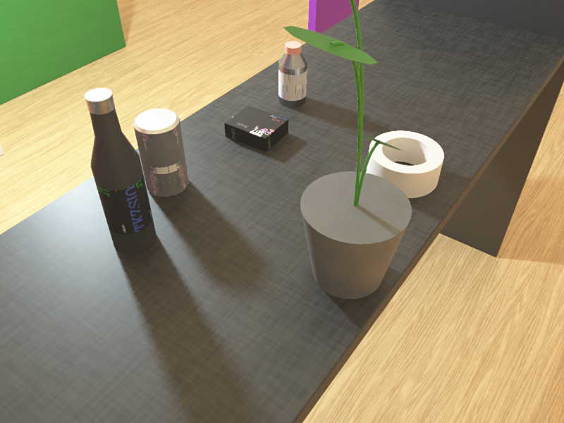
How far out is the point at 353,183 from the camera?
2.196ft

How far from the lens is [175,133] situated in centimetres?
77.2

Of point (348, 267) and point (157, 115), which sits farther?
point (157, 115)

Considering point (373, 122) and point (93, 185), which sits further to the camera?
point (373, 122)

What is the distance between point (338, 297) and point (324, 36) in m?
0.34

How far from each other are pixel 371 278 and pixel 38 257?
1.479 feet

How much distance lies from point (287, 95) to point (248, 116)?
108 millimetres

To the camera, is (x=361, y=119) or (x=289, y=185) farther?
(x=289, y=185)

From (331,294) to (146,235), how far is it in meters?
0.26

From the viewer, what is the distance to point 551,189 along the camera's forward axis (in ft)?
6.50

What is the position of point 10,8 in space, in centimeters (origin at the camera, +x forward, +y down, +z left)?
(229.4, -86.4, 115.8)

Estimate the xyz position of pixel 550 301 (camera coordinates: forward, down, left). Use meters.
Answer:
(1.591, 0.266, -0.795)

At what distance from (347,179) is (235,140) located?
33.0 cm

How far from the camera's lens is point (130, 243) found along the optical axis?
72.6 cm

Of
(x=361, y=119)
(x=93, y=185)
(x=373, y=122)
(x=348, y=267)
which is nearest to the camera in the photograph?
(x=361, y=119)

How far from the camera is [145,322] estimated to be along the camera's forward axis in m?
0.66

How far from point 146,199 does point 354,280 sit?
289mm

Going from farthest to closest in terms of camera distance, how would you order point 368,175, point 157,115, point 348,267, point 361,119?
point 157,115 → point 368,175 → point 348,267 → point 361,119

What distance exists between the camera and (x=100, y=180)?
0.66 metres

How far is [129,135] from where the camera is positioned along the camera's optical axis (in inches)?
88.41

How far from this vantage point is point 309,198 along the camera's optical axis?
648 mm

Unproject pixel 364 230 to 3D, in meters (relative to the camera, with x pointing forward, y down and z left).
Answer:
(0.606, 0.022, -0.093)

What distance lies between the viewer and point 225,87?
2.55 metres
